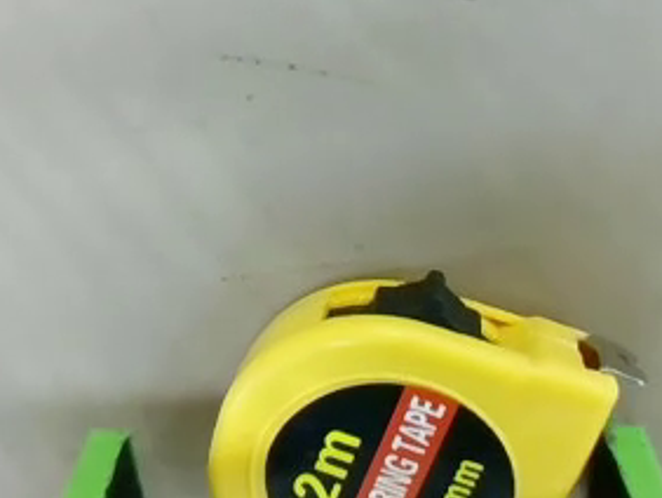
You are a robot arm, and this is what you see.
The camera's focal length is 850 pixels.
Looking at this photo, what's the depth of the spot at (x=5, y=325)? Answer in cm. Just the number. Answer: 15.4
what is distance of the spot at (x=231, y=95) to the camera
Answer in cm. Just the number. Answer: 13.4
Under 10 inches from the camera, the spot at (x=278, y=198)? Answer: yes
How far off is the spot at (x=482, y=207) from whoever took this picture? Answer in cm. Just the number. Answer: 13.6
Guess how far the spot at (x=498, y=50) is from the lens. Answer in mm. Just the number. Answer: 127
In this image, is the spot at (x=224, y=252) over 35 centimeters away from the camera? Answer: no
